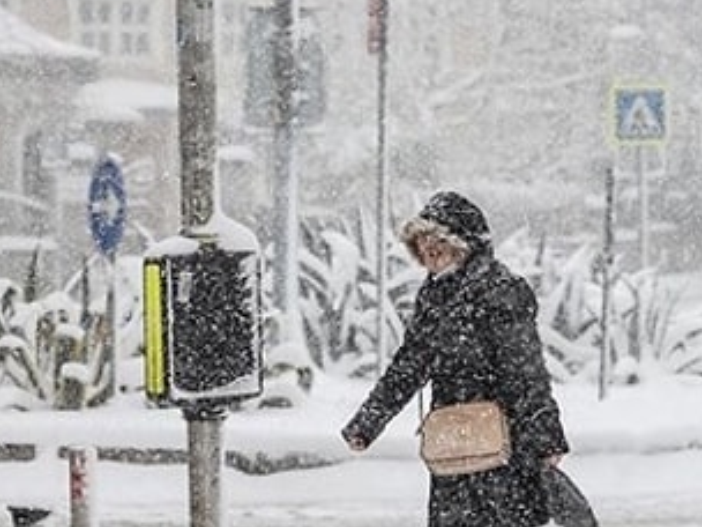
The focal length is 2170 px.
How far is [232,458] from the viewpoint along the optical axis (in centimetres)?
1411

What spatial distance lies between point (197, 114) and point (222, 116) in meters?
42.4

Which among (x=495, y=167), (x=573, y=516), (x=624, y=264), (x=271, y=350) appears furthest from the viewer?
(x=495, y=167)

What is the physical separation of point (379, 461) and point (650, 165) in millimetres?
17190

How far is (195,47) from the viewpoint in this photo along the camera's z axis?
27.2 ft

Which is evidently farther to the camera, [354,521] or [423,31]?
[423,31]

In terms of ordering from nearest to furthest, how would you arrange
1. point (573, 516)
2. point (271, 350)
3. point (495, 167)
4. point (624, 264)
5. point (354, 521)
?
point (573, 516) < point (354, 521) < point (271, 350) < point (624, 264) < point (495, 167)

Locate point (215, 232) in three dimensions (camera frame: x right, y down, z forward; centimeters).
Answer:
(-51, -12, 824)

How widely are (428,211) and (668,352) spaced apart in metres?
9.68

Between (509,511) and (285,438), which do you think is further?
(285,438)

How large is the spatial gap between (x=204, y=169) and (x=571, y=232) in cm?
4063

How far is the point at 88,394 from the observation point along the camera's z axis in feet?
48.2

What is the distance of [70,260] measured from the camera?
132 ft

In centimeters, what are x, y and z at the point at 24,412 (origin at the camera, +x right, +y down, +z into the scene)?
(-220, 100, 1472)

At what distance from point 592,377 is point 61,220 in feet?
83.3

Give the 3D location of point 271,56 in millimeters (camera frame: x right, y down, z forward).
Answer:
(-552, -1435, 15132)

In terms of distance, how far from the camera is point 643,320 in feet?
56.4

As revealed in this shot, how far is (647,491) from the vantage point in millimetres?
13667

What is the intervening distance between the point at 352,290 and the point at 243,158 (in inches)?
1275

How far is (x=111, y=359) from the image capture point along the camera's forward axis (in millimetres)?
14774

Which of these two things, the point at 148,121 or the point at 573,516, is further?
the point at 148,121

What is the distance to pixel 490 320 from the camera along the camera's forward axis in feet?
25.7

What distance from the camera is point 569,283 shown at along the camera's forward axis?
1665 cm
